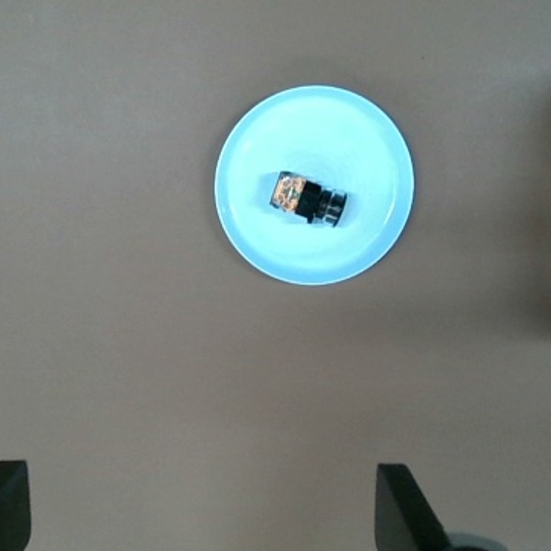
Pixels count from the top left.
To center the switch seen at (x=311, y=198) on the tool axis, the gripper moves 7.6 centimetres to the right and 9.7 centimetres up.
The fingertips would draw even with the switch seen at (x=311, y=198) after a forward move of 38.8 centimetres.
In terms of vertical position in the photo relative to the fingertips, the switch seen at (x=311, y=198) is further up.
